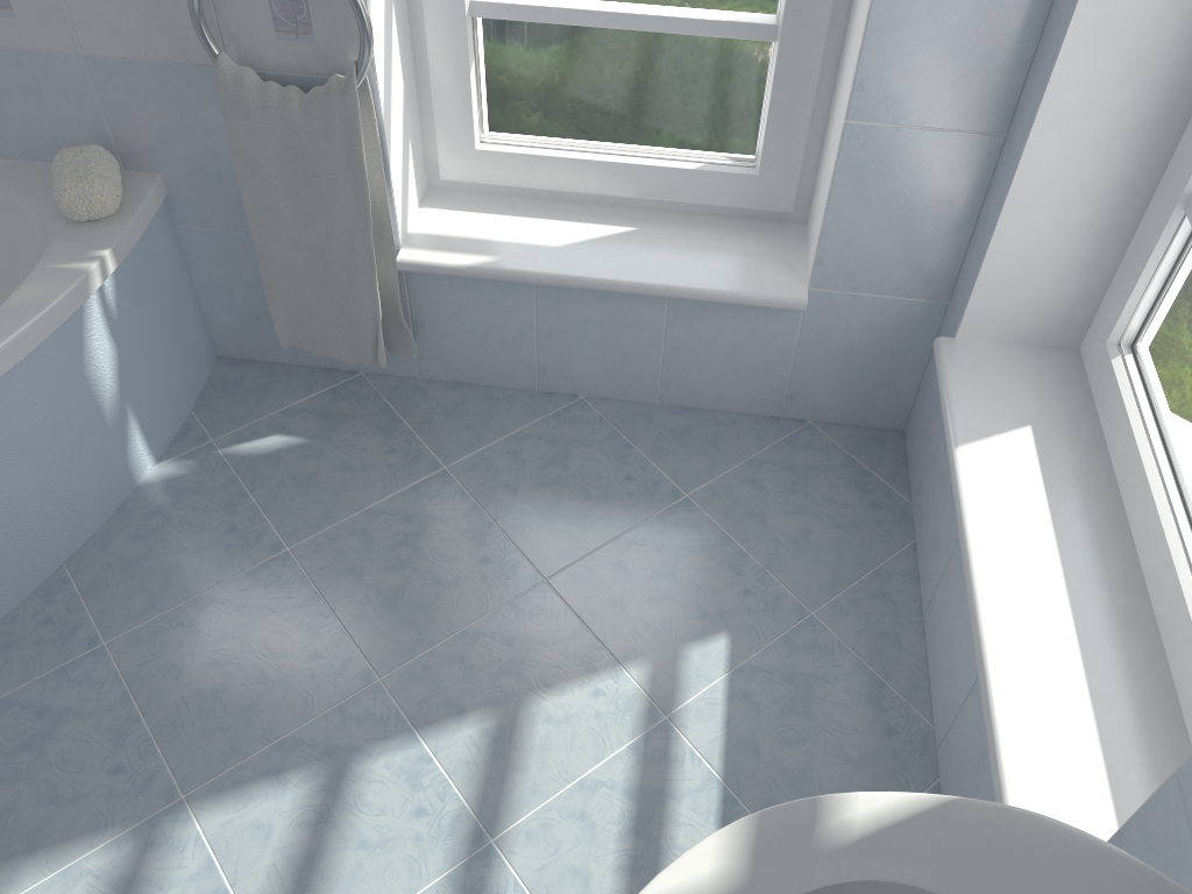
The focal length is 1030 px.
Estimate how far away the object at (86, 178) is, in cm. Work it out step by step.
Opposite edges: (86, 144), (86, 221)
Actual size ≈ 13.3 cm
Apparent size = 221 - 144 = 77 px
Distance = focal length · actual size / apparent size = 1030 · 13.3 / 77 = 177.9 cm
